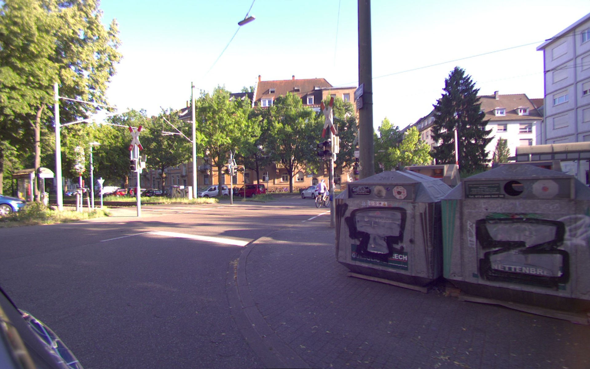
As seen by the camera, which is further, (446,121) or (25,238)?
(446,121)

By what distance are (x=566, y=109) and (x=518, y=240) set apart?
155 ft

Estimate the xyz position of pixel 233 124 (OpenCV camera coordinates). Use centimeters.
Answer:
(-563, -557, 3012)

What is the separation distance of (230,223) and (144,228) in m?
3.16

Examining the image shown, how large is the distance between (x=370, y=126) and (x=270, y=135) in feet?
134

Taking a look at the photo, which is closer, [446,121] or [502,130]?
[446,121]

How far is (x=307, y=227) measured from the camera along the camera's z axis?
10915 millimetres

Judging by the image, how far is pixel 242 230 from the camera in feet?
34.2

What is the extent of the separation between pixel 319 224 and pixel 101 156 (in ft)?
118

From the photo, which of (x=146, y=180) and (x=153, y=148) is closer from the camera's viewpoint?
(x=153, y=148)

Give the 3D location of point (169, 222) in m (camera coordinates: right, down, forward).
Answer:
(-5.21, 1.62, 13.24)

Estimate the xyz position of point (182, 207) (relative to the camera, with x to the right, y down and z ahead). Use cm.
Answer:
(-810, 177, 2298)

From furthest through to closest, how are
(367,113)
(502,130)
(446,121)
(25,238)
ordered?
(502,130)
(446,121)
(25,238)
(367,113)

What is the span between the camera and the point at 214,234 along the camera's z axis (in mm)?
9632

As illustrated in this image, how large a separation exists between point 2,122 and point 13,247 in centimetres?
1913

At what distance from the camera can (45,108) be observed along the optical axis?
20.4m

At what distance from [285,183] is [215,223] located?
157 ft

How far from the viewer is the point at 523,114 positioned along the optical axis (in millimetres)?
56078

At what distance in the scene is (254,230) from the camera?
1048 cm

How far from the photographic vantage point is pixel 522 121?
5498 cm

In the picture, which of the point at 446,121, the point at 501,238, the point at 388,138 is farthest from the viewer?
the point at 388,138

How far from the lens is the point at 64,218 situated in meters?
14.6

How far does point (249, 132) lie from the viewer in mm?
32949
